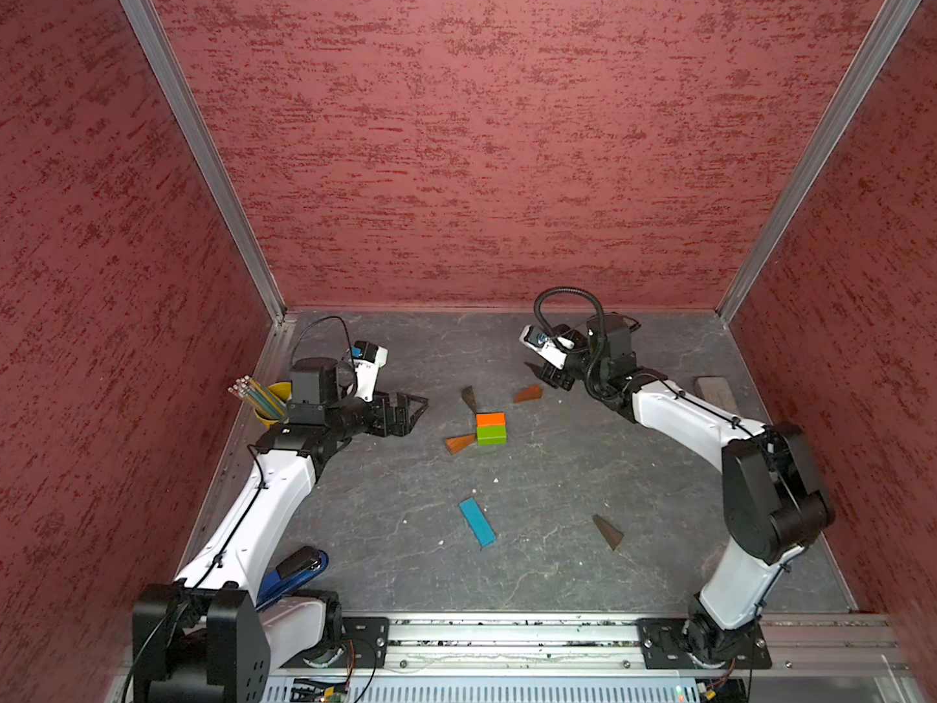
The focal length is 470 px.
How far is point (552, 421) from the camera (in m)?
1.027
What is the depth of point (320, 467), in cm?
60.6
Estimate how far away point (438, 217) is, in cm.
103.8
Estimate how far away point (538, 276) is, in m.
1.169
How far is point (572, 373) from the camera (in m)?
0.818
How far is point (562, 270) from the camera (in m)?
1.160
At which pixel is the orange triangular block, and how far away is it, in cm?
(455, 445), 96.0 cm
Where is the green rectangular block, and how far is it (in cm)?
(485, 435), 96.8 cm
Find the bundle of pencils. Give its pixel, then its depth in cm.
(263, 398), 89.2 cm
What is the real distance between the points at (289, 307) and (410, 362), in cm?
40.2
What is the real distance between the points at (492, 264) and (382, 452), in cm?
50.9
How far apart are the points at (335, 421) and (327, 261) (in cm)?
59.4
